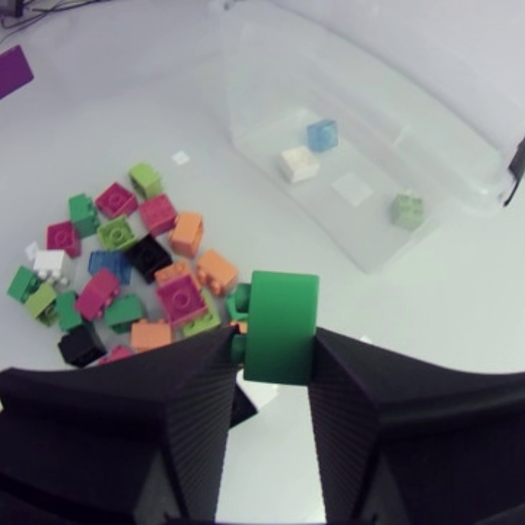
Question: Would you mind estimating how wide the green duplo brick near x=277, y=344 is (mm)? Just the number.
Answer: 18

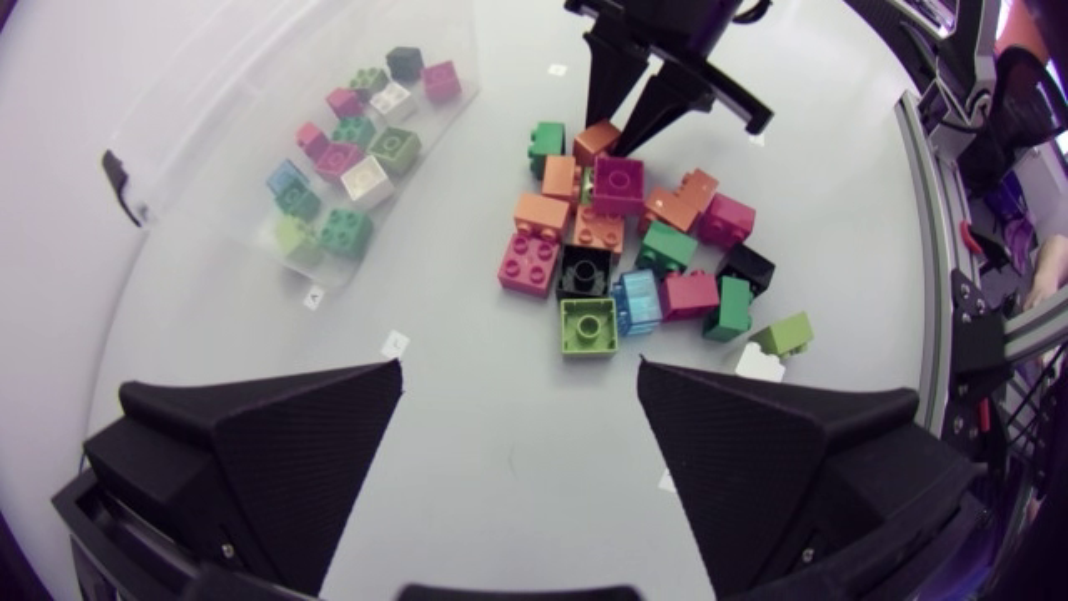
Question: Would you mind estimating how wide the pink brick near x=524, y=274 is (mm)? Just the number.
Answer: 32

